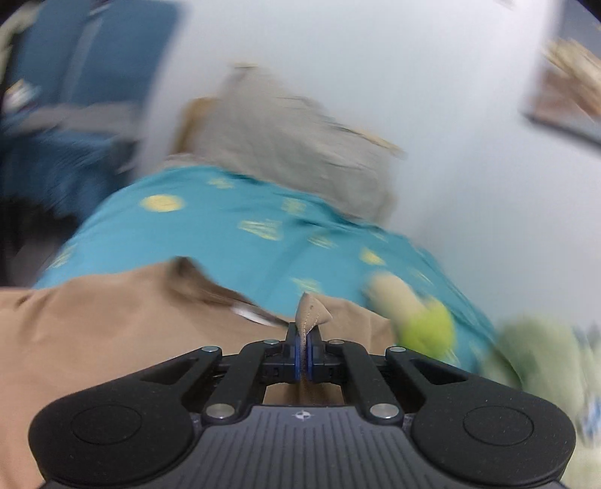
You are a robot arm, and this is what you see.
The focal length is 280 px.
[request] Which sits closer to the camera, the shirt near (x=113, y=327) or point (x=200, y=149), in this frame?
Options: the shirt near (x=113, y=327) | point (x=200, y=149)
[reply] the shirt near (x=113, y=327)
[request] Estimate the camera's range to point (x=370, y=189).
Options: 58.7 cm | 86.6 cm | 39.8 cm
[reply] 86.6 cm
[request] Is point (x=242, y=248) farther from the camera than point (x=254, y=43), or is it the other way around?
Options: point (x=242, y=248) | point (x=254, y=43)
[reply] point (x=254, y=43)
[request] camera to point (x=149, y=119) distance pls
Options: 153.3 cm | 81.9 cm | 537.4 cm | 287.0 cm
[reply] 81.9 cm
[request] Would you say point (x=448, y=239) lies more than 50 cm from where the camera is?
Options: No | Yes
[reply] Yes
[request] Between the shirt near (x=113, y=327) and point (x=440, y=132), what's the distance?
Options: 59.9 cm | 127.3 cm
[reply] 127.3 cm
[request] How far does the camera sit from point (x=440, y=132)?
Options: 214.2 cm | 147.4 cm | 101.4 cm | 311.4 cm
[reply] 101.4 cm
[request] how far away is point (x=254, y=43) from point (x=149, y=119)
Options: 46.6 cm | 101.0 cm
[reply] 46.6 cm
